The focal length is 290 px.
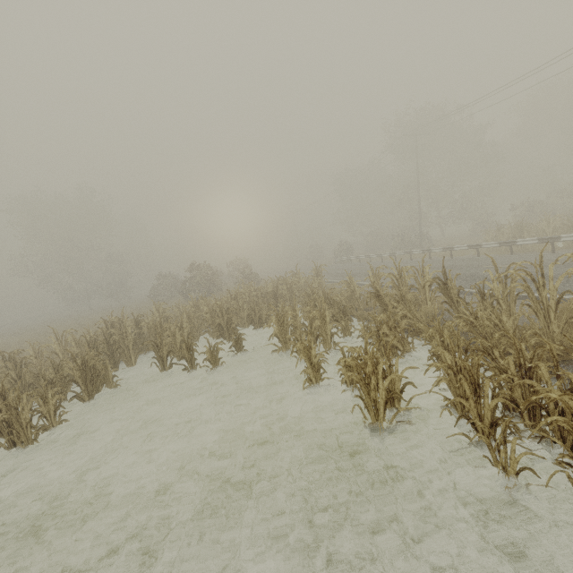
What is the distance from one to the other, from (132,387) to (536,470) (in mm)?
10097

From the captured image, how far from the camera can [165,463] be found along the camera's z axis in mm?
5656

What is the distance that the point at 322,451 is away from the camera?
5070 mm

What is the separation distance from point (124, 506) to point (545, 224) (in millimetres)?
20774

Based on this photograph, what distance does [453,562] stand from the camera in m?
3.03

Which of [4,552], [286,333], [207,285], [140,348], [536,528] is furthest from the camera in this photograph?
[207,285]

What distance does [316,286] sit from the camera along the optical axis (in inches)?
597

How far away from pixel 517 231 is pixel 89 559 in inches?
858

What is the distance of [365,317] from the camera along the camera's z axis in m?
10.3

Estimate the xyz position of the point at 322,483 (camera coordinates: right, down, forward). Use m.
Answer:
(0.55, 3.02, 4.38)

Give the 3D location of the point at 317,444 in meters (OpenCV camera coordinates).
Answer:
(0.57, 2.92, 5.29)

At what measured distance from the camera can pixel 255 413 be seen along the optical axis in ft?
22.4

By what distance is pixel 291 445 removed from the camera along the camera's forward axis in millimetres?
5410

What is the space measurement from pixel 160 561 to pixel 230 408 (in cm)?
361

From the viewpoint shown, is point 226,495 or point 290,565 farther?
point 226,495

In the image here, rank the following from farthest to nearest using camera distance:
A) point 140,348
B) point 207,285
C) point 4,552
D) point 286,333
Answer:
point 207,285, point 140,348, point 286,333, point 4,552

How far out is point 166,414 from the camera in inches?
295

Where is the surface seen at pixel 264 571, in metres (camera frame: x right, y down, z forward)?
(-0.25, 3.31, 3.33)

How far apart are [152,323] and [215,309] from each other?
2.50m

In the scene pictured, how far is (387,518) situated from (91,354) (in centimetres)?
836

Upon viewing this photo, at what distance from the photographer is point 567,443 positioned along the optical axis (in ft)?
10.9

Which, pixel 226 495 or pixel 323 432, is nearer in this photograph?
pixel 226 495

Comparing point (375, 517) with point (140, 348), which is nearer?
point (375, 517)
